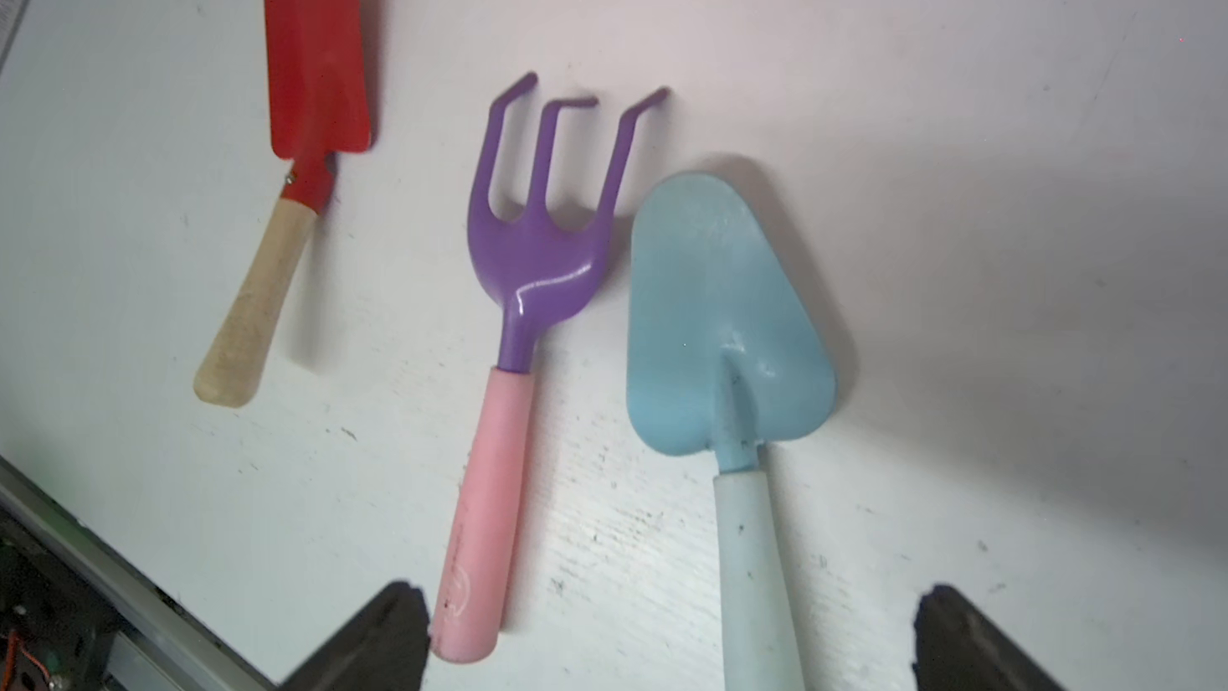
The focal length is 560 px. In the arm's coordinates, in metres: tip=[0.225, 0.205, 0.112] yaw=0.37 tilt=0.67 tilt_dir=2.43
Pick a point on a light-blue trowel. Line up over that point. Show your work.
Light-blue trowel: pixel (732, 374)
Where the gripper would land: (762, 498)
Error right in the picture ≈ -0.011 m
Error up in the picture ≈ 0.036 m
Picture right, in the arm's axes = (cos(yaw), sin(yaw)) = (cos(0.37), sin(0.37)) = (0.932, 0.362)
Picture up, in the arm's axes = (-sin(yaw), cos(yaw)) = (-0.362, 0.932)
Move = error right × picture right + error up × picture up = -0.011 × (0.932, 0.362) + 0.036 × (-0.362, 0.932) = (-0.023, 0.030) m
Target = tip + move = (0.225, 0.205) + (-0.023, 0.030) = (0.202, 0.235) m
Distance to move = √((-0.023)² + 0.030²) = 0.038 m
Already lined up (within 0.02 m)? 0.038 ≥ 0.02, so no
